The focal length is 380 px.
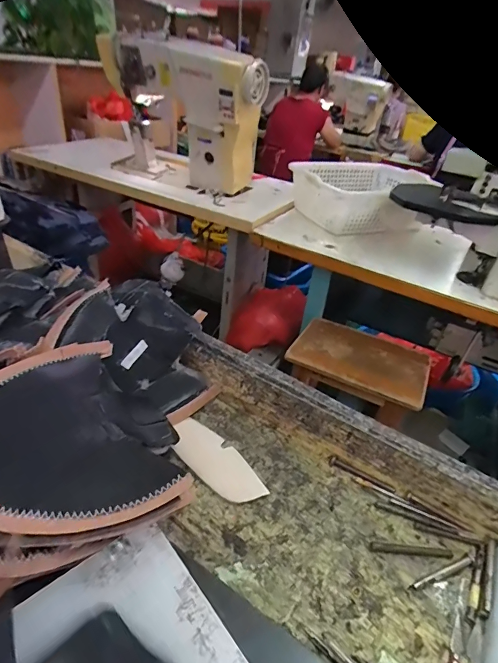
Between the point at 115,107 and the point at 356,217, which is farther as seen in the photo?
the point at 115,107

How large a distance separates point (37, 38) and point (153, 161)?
26.79 inches

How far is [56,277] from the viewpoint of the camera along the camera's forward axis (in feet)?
1.929

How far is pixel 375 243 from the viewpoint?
1205 millimetres

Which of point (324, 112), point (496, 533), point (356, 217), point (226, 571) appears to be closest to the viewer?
point (226, 571)

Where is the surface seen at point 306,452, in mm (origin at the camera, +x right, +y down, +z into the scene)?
(78, 165, 515)

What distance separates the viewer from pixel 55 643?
0.272 meters

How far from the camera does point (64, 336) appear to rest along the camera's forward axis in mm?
496

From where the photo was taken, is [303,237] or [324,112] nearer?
[303,237]

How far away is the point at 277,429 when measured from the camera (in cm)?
54.1

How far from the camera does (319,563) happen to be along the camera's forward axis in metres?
0.398

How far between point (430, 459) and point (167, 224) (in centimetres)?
217.2

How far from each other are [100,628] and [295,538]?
0.688 ft

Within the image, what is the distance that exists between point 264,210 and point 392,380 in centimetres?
71.3

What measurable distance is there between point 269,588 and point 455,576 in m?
0.198

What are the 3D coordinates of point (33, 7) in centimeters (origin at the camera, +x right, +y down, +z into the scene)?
(-82.6, -124.2, 145.3)

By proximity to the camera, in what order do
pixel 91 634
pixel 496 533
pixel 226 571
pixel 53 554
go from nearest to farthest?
pixel 91 634 → pixel 53 554 → pixel 226 571 → pixel 496 533

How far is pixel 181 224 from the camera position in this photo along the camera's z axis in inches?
94.51

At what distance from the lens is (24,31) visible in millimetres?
1442

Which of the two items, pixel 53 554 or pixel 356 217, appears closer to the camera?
pixel 53 554

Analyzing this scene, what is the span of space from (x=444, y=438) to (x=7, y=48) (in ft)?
7.174

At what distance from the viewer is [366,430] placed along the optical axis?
1.521ft

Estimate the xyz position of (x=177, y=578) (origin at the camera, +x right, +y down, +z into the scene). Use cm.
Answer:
(-6.1, 21.1, 32.4)
